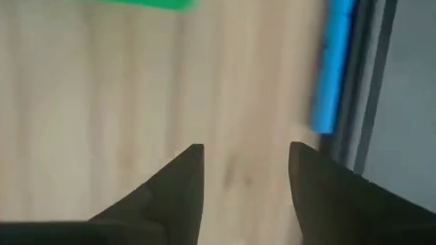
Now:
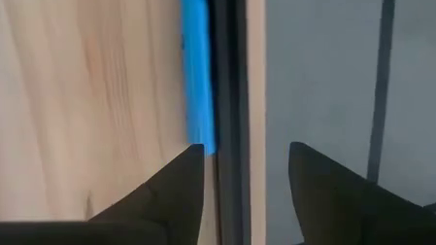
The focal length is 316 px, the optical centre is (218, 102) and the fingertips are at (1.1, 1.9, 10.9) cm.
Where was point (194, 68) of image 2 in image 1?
[331, 65]
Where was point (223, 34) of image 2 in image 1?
[356, 43]
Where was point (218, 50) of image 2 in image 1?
[349, 54]
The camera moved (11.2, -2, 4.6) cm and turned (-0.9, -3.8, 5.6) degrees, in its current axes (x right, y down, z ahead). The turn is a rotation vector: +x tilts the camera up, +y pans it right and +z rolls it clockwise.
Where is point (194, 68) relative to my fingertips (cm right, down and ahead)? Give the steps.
Same point in image 1: (331, 65)
Lens distortion: small
Without the rotation = (331, 65) rotated by (0.9, 3.8, -5.6) degrees = (351, 47)
Shift in x = 351 − 194 = 157 px
Pixels from centre = 351 − 218 = 133 px
Depth = (focal length × move right − pixels from centre × move ahead) ÷ shift = (316 × 11.2 − 133 × 4.6) ÷ 157 = (3539.2 − 611.8) ÷ 157 = 2927.4 ÷ 157 = 18.6 cm
Right of the camera = (x − centre x) × depth ÷ focal length = (194 − 218) × 18.6 ÷ 316 = -1.4 cm
Down from the camera = (y − centre y) × depth ÷ focal length = (68 − 102) × 18.6 ÷ 316 = -2.0 cm
From the fingertips = (right, down, depth) − fingertips = (-1.4, -2.0, 18.6) − (1.1, 1.9, 10.9) = (-2.5, -3.9, 7.7) cm
Would the fingertips close on that exact spot? no
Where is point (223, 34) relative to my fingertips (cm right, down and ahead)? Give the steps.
Same point in image 1: (356, 43)
Lens distortion: small
Without the rotation = (356, 43) rotated by (0.9, 3.8, -5.6) degrees = (375, 21)
Shift in x = 375 − 223 = 152 px
Pixels from centre = 375 − 218 = 157 px
Depth = (focal length × move right − pixels from centre × move ahead) ÷ shift = (316 × 11.2 − 157 × 4.6) ÷ 152 = (3539.2 − 722.2) ÷ 152 = 2817 ÷ 152 = 18.5 cm
Right of the camera = (x − centre x) × depth ÷ focal length = (223 − 218) × 18.5 ÷ 316 = 0.3 cm
Down from the camera = (y − centre y) × depth ÷ focal length = (34 − 102) × 18.5 ÷ 316 = -4.0 cm
From the fingertips = (right, down, depth) − fingertips = (0.3, -4.0, 18.5) − (1.1, 1.9, 10.9) = (-0.8, -5.9, 7.6) cm
Would the fingertips close on that exact spot? no
